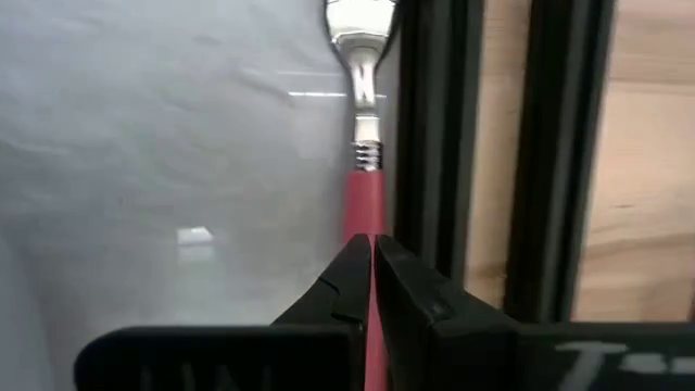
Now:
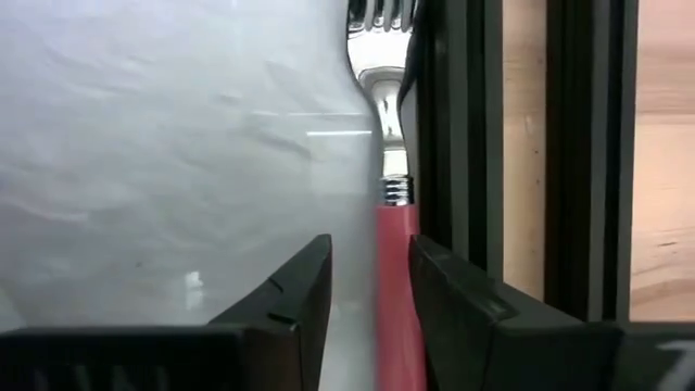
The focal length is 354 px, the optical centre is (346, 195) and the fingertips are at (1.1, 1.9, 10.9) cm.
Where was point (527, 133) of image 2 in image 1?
[504, 92]
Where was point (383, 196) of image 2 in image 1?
[354, 160]
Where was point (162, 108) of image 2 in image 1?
[147, 46]
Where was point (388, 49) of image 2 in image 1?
[368, 14]
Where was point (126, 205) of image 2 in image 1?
[111, 145]
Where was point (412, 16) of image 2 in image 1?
out of view
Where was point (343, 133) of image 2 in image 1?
[320, 93]
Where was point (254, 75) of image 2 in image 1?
[240, 18]
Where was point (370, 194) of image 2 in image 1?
[343, 156]
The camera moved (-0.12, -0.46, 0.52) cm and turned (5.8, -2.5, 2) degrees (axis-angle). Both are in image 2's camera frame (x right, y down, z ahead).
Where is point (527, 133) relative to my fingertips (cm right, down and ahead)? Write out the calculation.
Match in image 1: (504, 92)
Lens distortion: small
With the camera's turn undone = (504, 92) rotated by (-5.8, 2.5, -2) degrees = (516, 123)
Shift in x = 516 - 527 = -11 px
Pixels from centre = 516 - 346 = 170 px
Depth = (focal length * move right - pixels from centre * move ahead) / shift = (354 * (-0.12) - 170 * 0.52) / (-11) = (-42.48 - 88.4) / (-11) = -130.88 / (-11) = 11.9 cm
Right of the camera = (x - centre x) * depth / focal length = (527 - 346) * 11.9 / 354 = 6.1 cm
Down from the camera = (y - centre y) * depth / focal length = (133 - 195) * 11.9 / 354 = -2.1 cm
From the fingertips = (right, down, depth) - fingertips = (6.1, -2.1, 11.9) - (1.1, 1.9, 10.9) = (5.0, -4.0, 1.0) cm
Would the fingertips close on that exact spot? no
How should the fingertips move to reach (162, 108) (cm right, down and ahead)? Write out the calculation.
Match in image 1: (147, 46)
Lens distortion: small
With the camera's turn undone = (147, 46) rotated by (-5.8, 2.5, -2) degrees = (169, 96)
Shift in y = 96 - 108 = -12 px
Pixels from centre = 96 - 195 = -99 px
Depth = (focal length * move down - pixels from centre * move ahead) / shift = (354 * (-0.46) - (-99) * 0.52) / (-12) = (-162.84 - (-51.48)) / (-12) = -111.36 / (-12) = 9.3 cm
Right of the camera = (x - centre x) * depth / focal length = (162 - 346) * 9.3 / 354 = -4.8 cm
Down from the camera = (y - centre y) * depth / focal length = (108 - 195) * 9.3 / 354 = -2.3 cm
From the fingertips = (right, down, depth) - fingertips = (-4.8, -2.3, 9.3) - (1.1, 1.9, 10.9) = (-5.9, -4.2, -1.6) cm
Would the fingertips close on that exact spot? no
